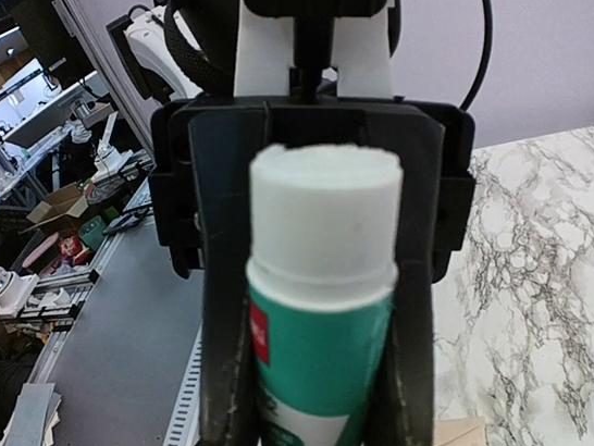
distance from camera to the upright glue stick at column 318, row 321:
0.04m
camera-nearest of point column 12, row 112 and point column 424, row 99:
Point column 424, row 99
point column 579, row 79 depth (from camera):
0.59m
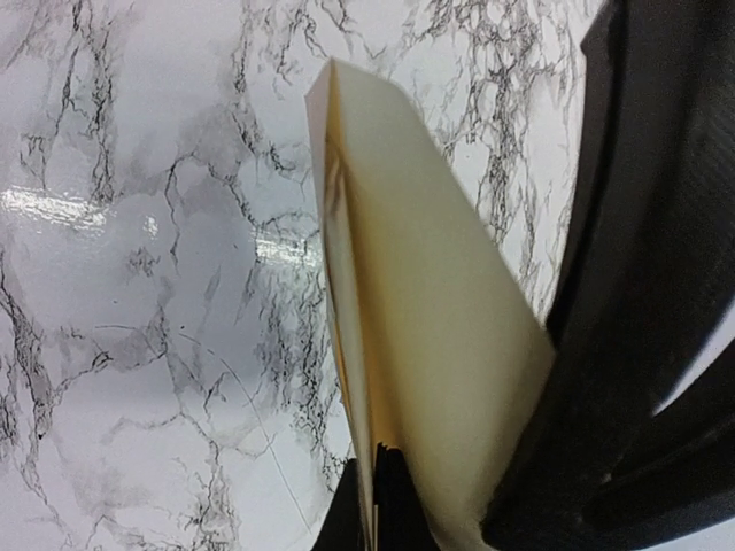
distance from camera to point column 99, row 440:
0.19m
camera-nearest of point column 179, row 191 and point column 629, row 272:
Point column 629, row 272
point column 214, row 224 depth (from camera):
0.21m
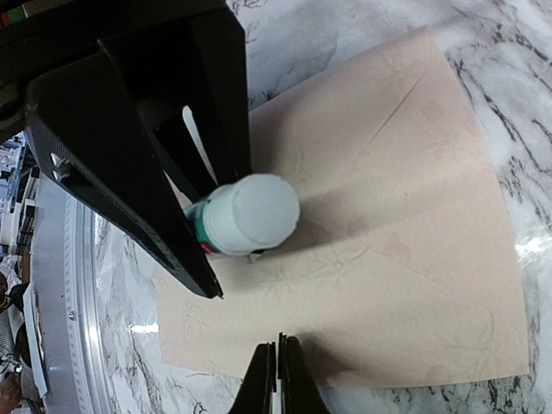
distance from camera to the glue stick at column 252, row 216:
0.07m
camera-nearest of point column 240, row 285 and point column 251, row 249:
Point column 251, row 249
point column 78, row 317 depth (from camera):
0.25m
